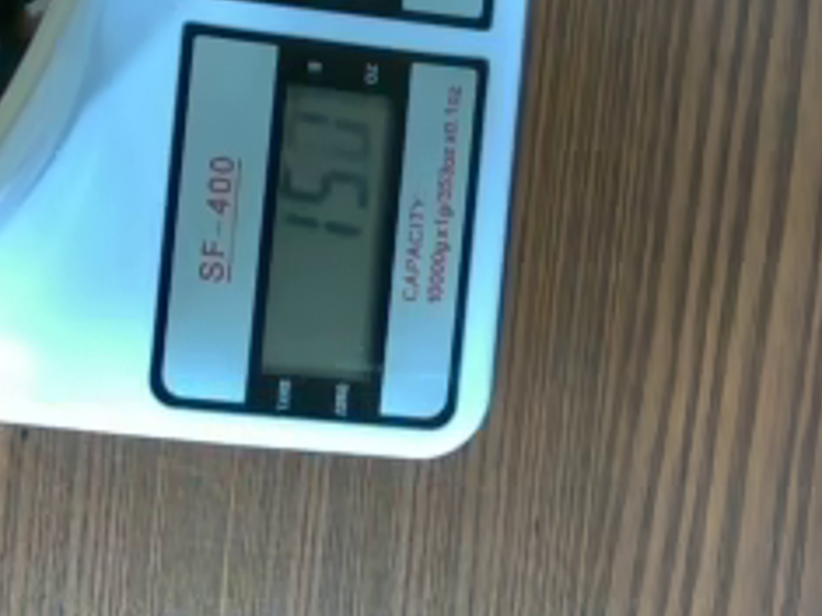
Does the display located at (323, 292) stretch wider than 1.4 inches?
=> No.
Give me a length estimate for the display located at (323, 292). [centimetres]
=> ~5.1 centimetres.
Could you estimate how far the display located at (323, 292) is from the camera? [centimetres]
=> ~20.4 centimetres.
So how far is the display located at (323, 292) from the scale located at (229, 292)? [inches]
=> ~0.7 inches.
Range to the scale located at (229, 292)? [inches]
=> ~8.0 inches.
